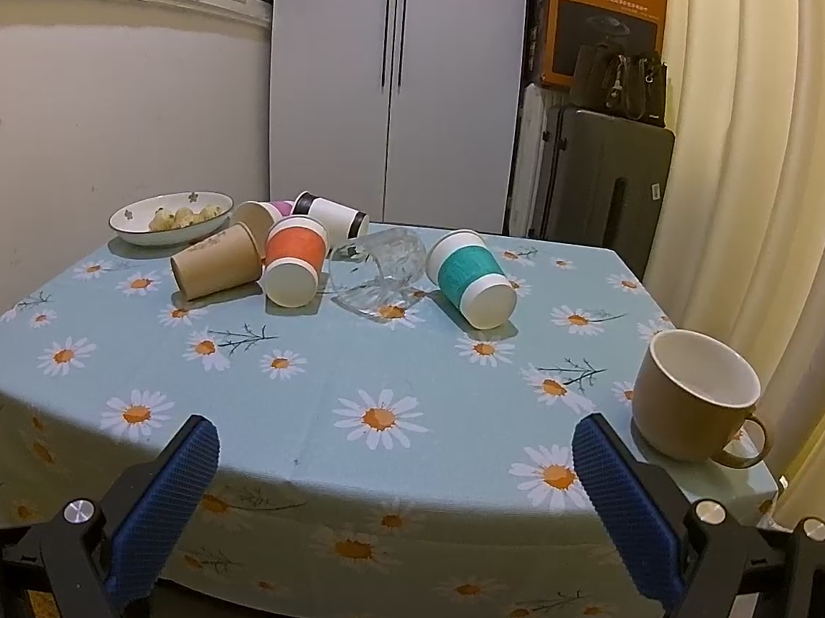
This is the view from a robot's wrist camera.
- The teal-sleeved paper cup at [463, 268], length end to end, in inches?
= 4.3
- Which is the closer of the two, the orange-sleeved cup at [296, 242] or the tan mug at [686, 398]?
= tan mug
- For the teal-sleeved paper cup at [463, 268], is its width over 1 inch? Return a boolean.
= True
- How much distance separates the camera from the teal-sleeved paper cup at [463, 268], in inches?
= 16.9
